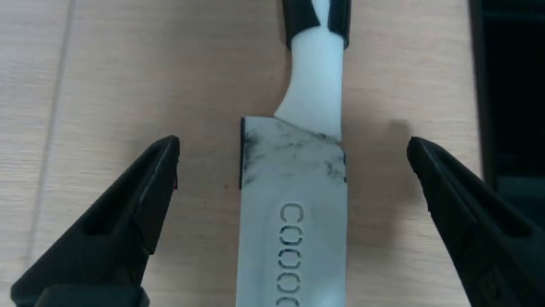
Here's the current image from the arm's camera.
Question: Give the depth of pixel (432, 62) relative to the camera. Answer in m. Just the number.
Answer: 0.14

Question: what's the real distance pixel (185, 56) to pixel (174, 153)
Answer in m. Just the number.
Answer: 0.05

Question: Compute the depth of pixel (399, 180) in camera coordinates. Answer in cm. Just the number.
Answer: 14

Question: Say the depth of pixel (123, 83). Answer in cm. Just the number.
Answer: 14

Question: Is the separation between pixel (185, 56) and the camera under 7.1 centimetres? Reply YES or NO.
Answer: NO.

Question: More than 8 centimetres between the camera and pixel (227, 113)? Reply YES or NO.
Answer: YES.

